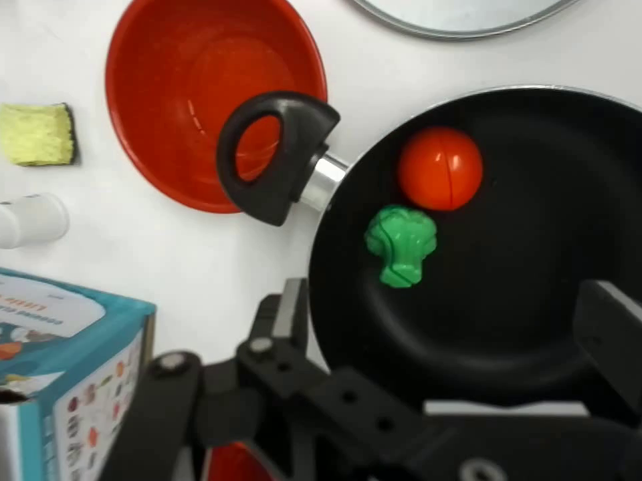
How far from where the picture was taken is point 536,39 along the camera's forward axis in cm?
32.7

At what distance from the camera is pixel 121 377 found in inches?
16.83

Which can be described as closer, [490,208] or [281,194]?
[281,194]

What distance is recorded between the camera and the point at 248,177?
387mm

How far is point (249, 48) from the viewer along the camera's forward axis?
14.84 inches

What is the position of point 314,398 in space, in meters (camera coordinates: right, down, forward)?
(-0.001, 0.029, 0.091)

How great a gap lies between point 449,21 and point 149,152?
0.235 metres

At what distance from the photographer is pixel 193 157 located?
0.394 m

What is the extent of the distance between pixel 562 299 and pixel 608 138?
0.410ft

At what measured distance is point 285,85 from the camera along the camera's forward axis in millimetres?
377

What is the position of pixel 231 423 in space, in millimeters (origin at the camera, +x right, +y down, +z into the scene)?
(-20, 42, 113)

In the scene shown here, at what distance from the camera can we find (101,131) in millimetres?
434

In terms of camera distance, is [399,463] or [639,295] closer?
[399,463]

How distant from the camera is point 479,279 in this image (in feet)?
1.230

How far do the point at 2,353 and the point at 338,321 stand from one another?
0.232 meters

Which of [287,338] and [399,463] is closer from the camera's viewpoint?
[399,463]

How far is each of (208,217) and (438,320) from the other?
212 mm

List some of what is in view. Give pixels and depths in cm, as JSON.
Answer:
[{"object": "red ball", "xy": [441, 168], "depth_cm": 30.3}]
